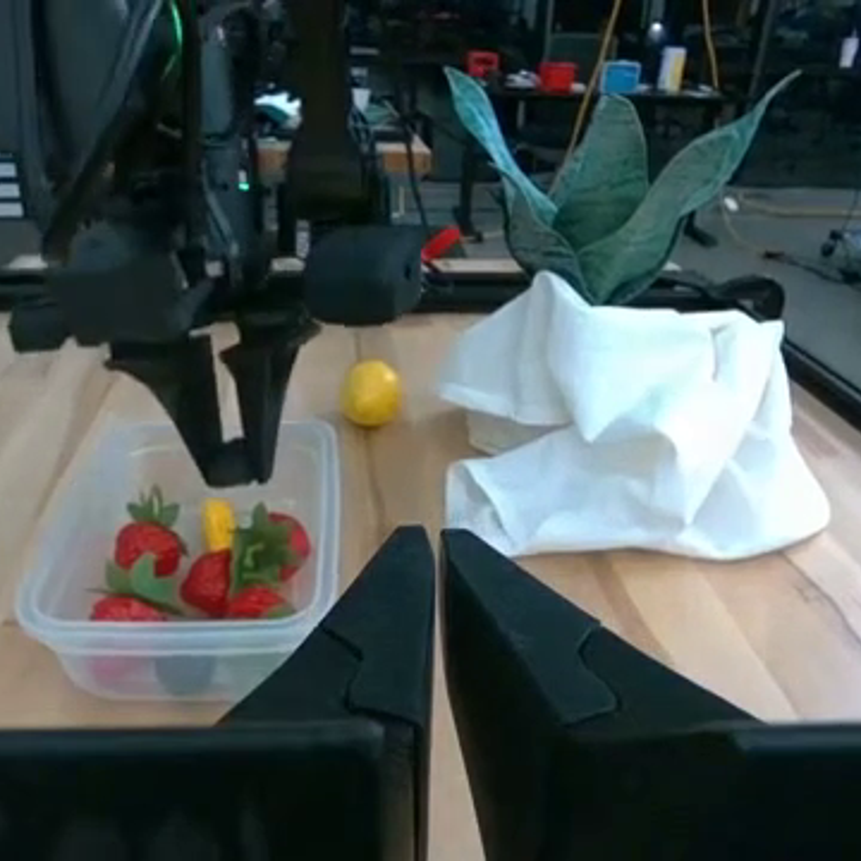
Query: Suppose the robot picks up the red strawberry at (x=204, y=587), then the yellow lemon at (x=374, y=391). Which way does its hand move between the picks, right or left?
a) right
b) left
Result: a
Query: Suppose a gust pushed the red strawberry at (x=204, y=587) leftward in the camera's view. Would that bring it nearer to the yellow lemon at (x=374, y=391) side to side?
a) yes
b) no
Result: b
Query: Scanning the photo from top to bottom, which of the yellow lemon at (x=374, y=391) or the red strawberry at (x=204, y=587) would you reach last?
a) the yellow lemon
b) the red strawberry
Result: b
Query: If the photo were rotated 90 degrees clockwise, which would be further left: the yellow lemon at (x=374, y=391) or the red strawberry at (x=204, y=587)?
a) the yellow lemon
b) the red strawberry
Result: b
